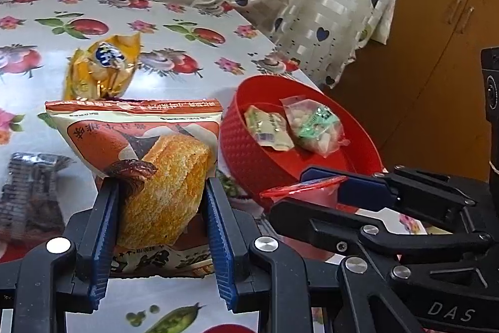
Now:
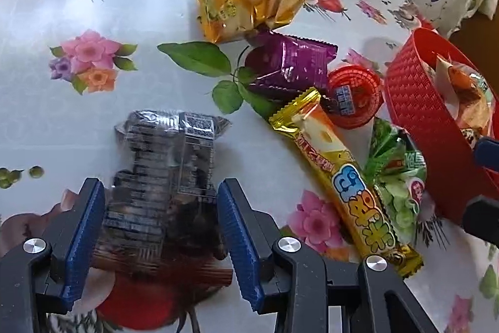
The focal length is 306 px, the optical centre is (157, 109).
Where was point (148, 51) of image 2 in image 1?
[31, 118]
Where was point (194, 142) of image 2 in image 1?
[42, 168]
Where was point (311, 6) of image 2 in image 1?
[164, 72]
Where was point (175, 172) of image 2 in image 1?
[32, 184]
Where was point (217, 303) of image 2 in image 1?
hidden
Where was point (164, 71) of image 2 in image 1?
[40, 131]
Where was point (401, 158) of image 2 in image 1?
hidden
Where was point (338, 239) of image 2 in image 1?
hidden
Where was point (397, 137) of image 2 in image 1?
hidden
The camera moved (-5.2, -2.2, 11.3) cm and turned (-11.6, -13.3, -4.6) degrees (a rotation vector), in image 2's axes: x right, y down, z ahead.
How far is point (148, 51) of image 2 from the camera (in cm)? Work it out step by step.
In image 1: (31, 118)
Lens distortion: too large to triangulate
Estimated depth ~ 20.7 cm
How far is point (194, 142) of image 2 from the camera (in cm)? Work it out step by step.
In image 1: (42, 168)
Lens distortion: too large to triangulate
Estimated depth ~ 13.1 cm
